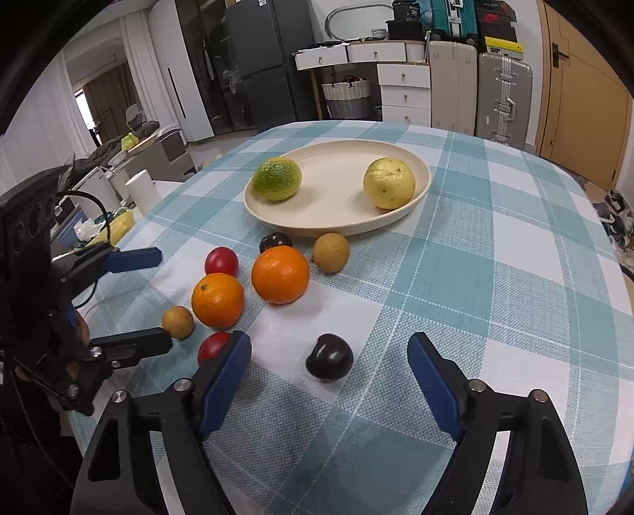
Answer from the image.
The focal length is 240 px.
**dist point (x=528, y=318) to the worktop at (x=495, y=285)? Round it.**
4 cm.

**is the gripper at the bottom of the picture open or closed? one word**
open

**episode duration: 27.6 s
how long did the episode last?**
27.6 seconds

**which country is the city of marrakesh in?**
morocco

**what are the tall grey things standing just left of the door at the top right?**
hard-shell suitcases

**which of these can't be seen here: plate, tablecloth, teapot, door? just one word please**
teapot

